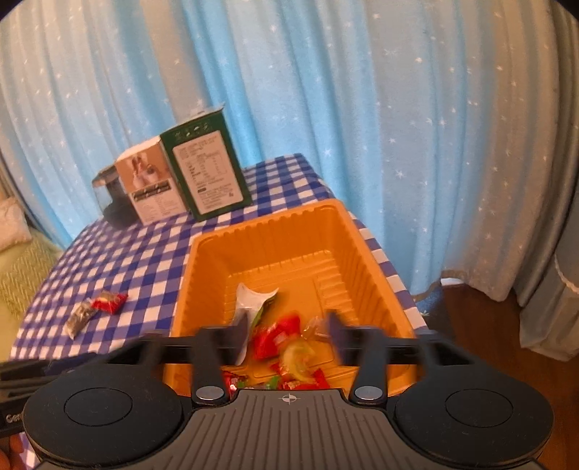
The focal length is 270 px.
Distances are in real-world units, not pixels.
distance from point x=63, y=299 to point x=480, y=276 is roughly one hundred forty-eight centimetres
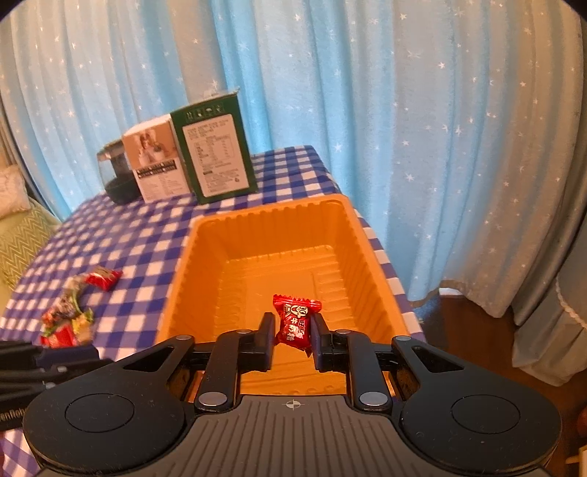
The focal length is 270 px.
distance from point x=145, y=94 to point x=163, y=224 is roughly fifty-five centimetres
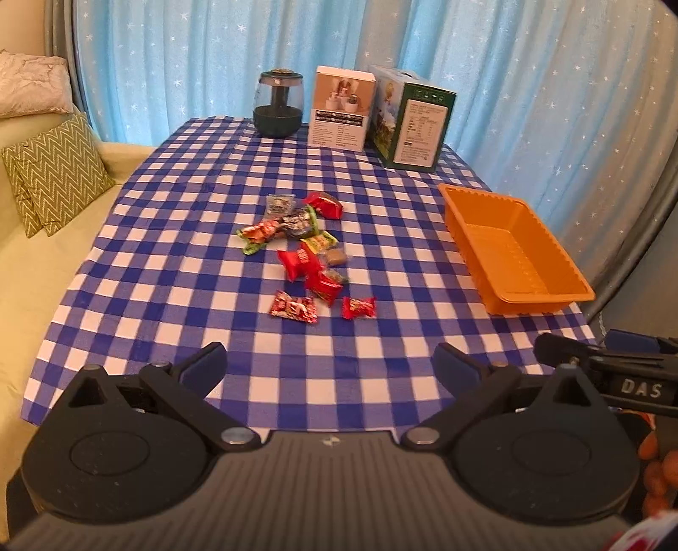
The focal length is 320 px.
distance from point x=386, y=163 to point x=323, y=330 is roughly forty-six centimetres
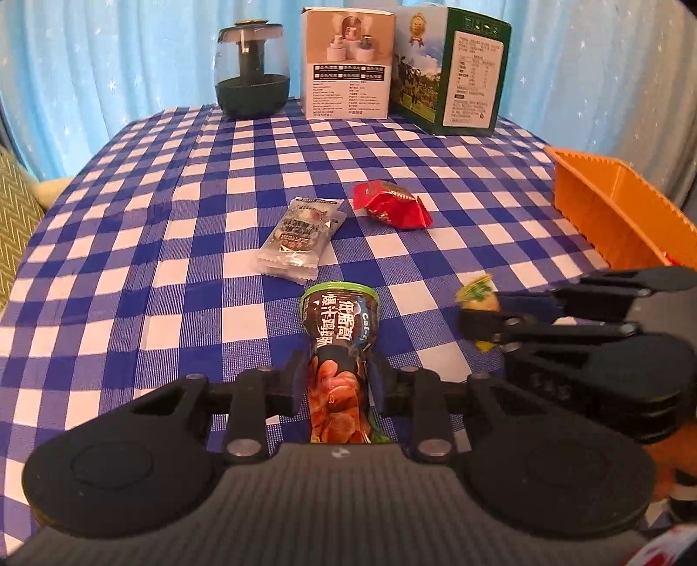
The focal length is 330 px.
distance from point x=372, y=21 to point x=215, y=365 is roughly forty-eight centimetres
